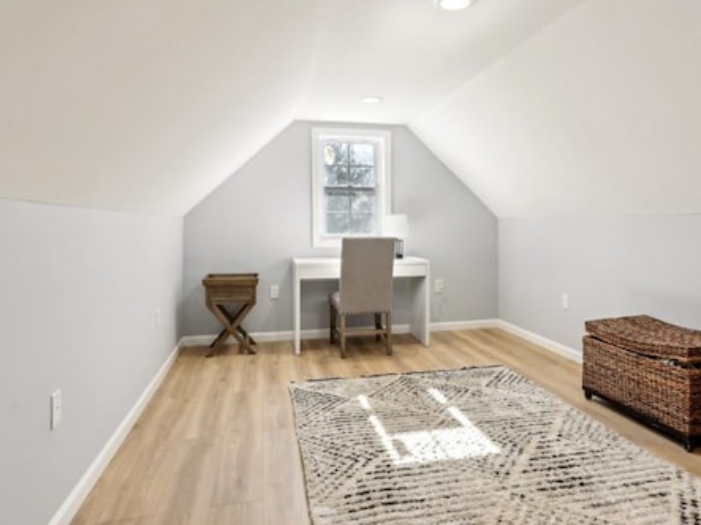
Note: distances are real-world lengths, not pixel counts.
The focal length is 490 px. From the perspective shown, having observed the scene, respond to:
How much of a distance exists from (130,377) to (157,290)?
0.81m

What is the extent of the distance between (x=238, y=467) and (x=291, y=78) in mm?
2021

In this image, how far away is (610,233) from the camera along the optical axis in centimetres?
331

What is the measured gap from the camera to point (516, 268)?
456cm

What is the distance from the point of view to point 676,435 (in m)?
2.23

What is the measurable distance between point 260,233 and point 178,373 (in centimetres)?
144

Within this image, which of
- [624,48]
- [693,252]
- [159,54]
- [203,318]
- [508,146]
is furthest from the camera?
[203,318]

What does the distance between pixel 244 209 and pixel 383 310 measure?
1578 millimetres

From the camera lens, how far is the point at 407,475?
6.64 feet

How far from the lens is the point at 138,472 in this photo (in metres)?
2.17

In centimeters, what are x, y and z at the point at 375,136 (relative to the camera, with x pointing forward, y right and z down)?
(465, 25, -122)

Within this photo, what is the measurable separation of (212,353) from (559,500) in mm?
2934

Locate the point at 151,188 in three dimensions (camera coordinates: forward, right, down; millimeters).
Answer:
(2534, -1002, -378)

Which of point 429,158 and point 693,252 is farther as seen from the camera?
point 429,158

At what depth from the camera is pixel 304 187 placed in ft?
14.9

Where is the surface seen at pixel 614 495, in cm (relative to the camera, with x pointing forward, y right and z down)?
(179, 99, 87)

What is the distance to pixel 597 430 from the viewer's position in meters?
2.37

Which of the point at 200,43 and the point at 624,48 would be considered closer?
the point at 200,43

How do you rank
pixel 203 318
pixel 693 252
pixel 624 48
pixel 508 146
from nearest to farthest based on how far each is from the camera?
1. pixel 624 48
2. pixel 693 252
3. pixel 508 146
4. pixel 203 318

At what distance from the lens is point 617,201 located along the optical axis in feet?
10.1

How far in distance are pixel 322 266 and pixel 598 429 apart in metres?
2.40

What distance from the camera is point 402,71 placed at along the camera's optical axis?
3.06 meters

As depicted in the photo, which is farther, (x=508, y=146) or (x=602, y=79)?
(x=508, y=146)
